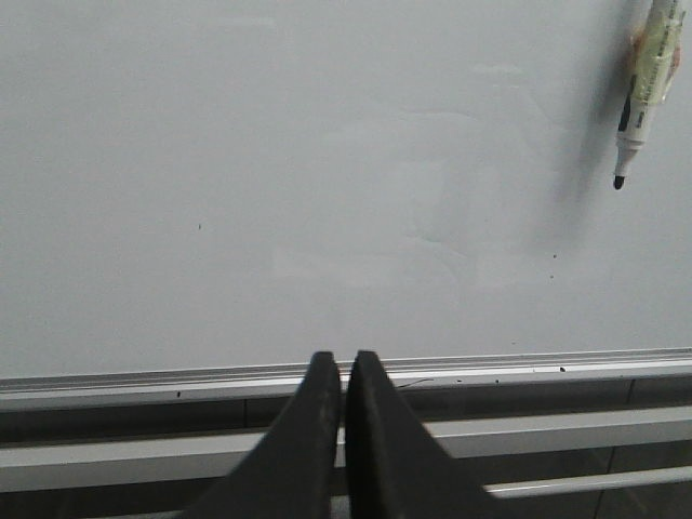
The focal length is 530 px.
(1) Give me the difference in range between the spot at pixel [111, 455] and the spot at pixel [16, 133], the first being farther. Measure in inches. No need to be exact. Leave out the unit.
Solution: 2
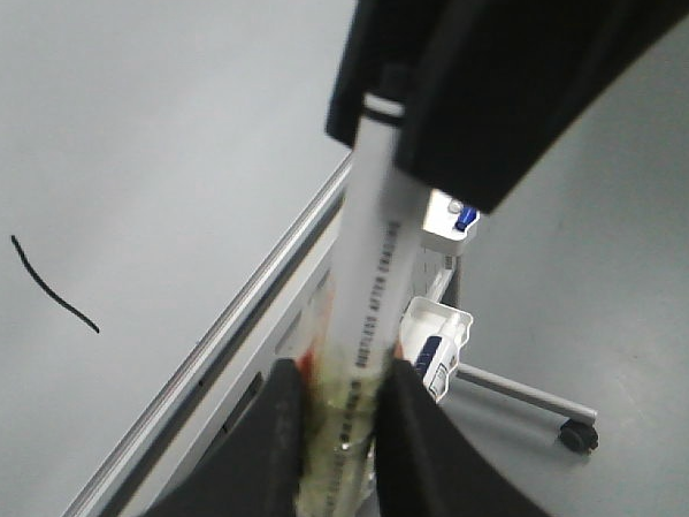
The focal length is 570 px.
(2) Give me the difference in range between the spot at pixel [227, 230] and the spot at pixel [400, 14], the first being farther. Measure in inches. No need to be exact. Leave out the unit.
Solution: 9
